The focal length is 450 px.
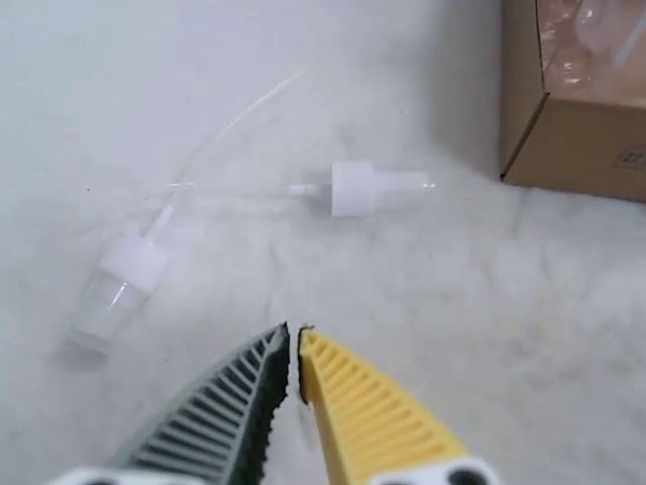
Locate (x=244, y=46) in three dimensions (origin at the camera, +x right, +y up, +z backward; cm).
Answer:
(-4.4, 10.8, -25.1)

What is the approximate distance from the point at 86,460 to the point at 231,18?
9.08 inches

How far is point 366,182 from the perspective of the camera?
0.654 feet

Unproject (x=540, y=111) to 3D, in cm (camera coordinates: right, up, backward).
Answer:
(8.3, 5.1, -17.6)

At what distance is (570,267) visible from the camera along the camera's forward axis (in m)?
0.187

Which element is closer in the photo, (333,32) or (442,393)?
(442,393)

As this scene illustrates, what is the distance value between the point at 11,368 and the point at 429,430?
0.565 ft

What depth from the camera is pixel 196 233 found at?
0.668 feet

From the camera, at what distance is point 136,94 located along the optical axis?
240mm

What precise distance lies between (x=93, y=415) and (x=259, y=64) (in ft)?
0.604

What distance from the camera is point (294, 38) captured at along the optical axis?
25.1 cm

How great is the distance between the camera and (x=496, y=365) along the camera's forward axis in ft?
0.570

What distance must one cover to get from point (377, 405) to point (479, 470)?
0.026 meters

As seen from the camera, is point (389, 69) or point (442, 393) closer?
point (442, 393)

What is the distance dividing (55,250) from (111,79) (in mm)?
101

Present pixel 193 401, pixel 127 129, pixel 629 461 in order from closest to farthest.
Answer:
pixel 193 401, pixel 629 461, pixel 127 129

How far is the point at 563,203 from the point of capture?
200mm

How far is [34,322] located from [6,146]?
0.101m

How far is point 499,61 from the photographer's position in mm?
237

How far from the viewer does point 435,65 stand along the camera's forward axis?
0.237m

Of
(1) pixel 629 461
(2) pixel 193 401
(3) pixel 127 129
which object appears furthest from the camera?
(3) pixel 127 129

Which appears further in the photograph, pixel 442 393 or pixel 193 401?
pixel 442 393

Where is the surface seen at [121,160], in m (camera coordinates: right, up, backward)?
(-0.099, 0.041, -0.222)
